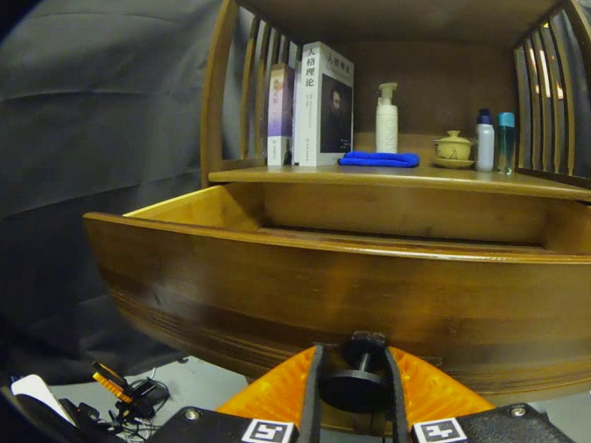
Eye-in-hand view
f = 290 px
The small lidded cup — depth? Use a full sentence.
The small lidded cup appears at a camera distance of 45.2 cm.

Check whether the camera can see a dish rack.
nope

Give a pixel on the knob, and its distance along the optical axis in cm.
x=355, y=383, 10.6 cm

Could you estimate how far pixel x=525, y=217 is from the camera? Use a full sentence.
Seen from the camera, pixel x=525, y=217 lies at a depth of 33.6 cm.

Point to a white pump bottle, then give the depth in cm.
x=386, y=121, 50.8 cm

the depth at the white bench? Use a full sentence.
There isn't a white bench in this view.

Find the depth of pixel x=159, y=398. Use a full sentence.
Along the camera's viewing axis, pixel x=159, y=398 is 71.9 cm out.

